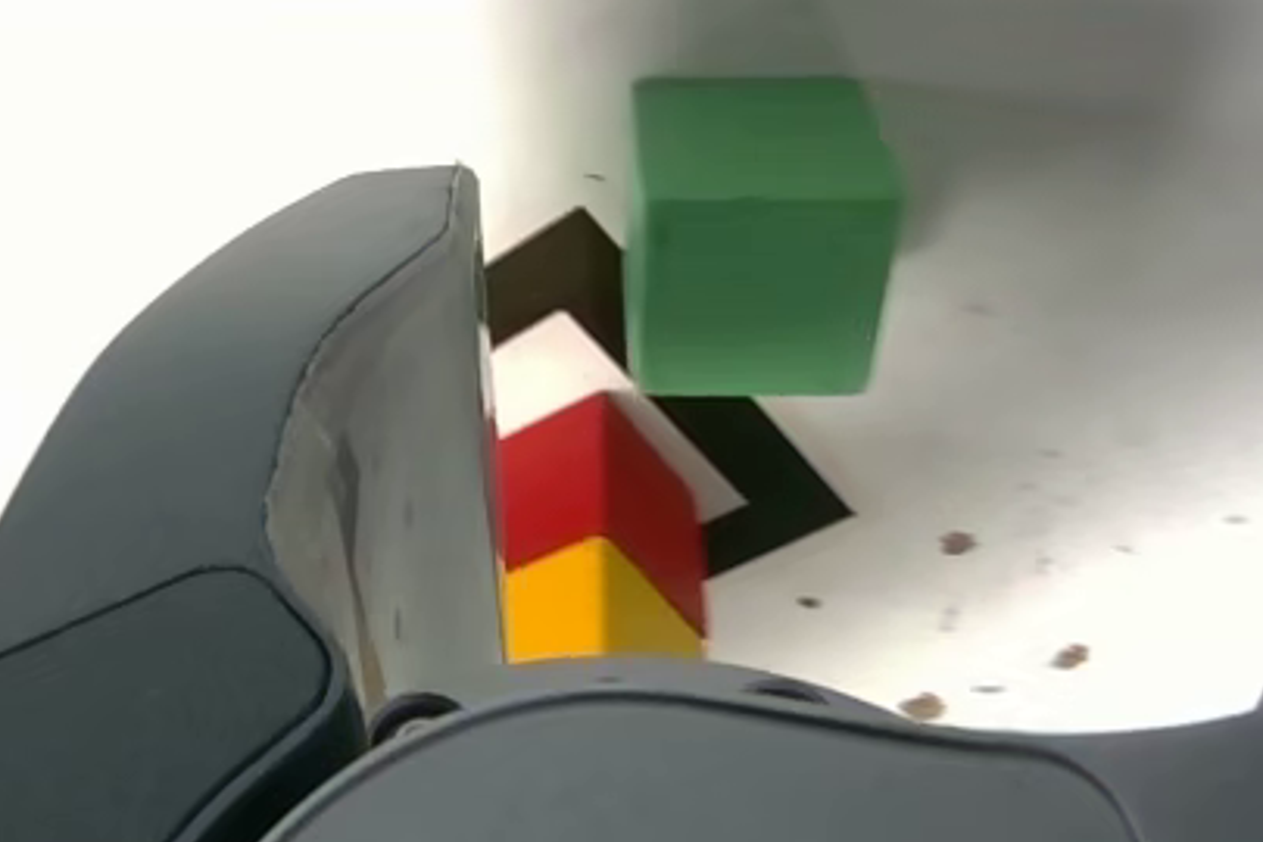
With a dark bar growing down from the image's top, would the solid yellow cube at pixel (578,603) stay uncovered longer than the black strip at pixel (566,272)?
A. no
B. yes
B
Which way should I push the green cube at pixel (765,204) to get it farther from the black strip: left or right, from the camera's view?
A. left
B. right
B
